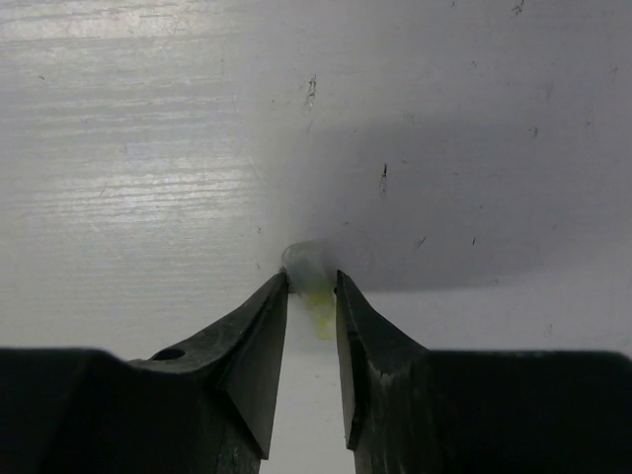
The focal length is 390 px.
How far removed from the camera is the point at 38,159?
12.3 cm

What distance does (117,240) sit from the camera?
0.138 meters

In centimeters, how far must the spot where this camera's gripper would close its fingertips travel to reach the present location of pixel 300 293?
0.6

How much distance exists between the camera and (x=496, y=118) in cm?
11.9

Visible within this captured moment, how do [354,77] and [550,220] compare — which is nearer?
[354,77]

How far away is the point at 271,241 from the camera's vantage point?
0.139 m

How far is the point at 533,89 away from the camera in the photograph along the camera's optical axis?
115 millimetres

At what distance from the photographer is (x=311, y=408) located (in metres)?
0.183

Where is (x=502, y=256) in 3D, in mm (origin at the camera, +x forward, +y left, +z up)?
(143, -66, -8)

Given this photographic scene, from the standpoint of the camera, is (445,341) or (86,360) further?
(445,341)

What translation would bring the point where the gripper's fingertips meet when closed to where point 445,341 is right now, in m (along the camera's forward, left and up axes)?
(0.014, -0.057, -0.026)

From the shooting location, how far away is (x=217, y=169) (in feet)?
0.412

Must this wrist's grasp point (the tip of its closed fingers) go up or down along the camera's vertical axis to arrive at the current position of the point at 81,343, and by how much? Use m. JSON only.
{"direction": "down", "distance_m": 0.027}

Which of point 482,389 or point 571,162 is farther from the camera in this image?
point 571,162

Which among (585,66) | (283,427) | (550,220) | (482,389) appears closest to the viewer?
(482,389)

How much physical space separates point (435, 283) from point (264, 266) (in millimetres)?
66

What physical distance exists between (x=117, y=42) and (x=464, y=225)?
122mm

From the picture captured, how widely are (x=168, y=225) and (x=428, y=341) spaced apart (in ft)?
0.370

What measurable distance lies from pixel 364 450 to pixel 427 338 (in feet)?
0.327

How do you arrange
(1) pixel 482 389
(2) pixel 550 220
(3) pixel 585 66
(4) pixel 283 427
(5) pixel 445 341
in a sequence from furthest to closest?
(4) pixel 283 427 → (5) pixel 445 341 → (2) pixel 550 220 → (3) pixel 585 66 → (1) pixel 482 389

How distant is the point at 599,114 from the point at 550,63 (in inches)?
0.95

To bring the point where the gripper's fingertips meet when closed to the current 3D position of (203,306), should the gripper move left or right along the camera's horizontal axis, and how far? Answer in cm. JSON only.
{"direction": "left", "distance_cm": 4.2}

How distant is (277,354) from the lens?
0.127m

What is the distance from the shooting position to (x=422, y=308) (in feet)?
0.507

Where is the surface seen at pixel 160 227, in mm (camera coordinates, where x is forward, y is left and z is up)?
(136, 57, 3)

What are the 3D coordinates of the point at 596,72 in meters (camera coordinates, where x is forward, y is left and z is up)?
(0.113, -0.080, 0.048)

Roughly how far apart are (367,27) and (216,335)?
0.090 meters
